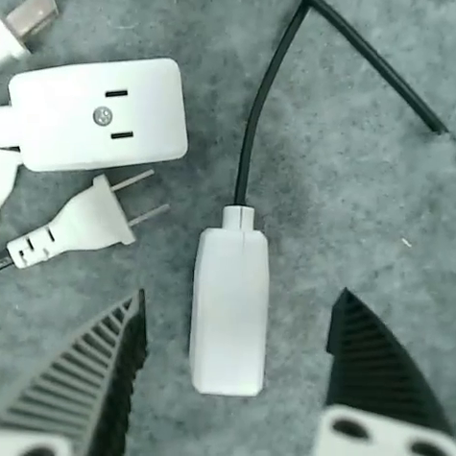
Of the wide socket located at (93, 111) and the grey table located at (386, 216), the one farther from the camera is the grey table.
The physical width of the narrow socket located at (230, 311) comes out to 0.024 m.
The distance from the camera to the plug located at (83, 227) comes out to 0.140 m.
